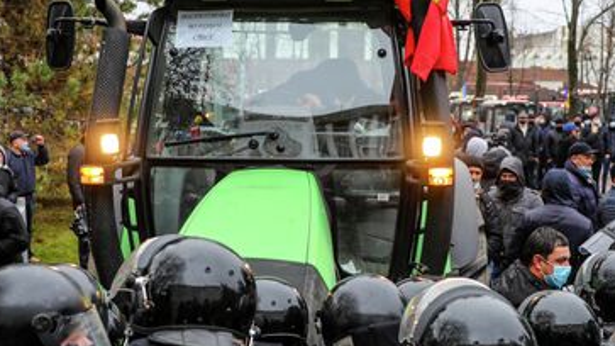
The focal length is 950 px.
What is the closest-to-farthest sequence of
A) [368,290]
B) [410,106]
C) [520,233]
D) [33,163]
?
[368,290] < [410,106] < [520,233] < [33,163]

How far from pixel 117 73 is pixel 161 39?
47 centimetres

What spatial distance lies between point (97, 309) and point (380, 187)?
2.87 meters

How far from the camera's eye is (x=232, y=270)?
2746mm

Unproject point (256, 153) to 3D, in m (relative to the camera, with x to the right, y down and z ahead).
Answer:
(-0.29, -0.11, 5.47)

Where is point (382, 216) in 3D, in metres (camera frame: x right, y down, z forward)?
(0.45, 0.26, 5.67)

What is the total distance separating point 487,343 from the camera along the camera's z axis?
103 inches

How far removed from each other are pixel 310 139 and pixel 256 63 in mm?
593

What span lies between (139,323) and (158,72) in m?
3.21

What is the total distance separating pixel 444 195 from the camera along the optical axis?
5481mm

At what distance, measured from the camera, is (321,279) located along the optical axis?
4.59 meters

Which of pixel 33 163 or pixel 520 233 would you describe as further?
pixel 33 163

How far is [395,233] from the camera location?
224 inches

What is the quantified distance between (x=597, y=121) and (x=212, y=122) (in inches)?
715

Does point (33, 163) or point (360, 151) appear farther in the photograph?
point (33, 163)

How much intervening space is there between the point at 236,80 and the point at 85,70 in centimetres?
1040

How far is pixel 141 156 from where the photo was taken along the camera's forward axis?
565 centimetres

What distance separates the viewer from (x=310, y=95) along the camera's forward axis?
18.1ft

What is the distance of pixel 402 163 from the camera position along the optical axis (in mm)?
5539

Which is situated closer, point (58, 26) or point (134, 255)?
point (134, 255)

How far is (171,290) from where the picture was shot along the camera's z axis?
2.65 m

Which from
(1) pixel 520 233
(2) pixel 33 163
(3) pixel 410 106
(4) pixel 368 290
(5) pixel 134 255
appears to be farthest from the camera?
(2) pixel 33 163

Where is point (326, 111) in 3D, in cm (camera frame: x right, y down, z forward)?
(11, -36, 552)
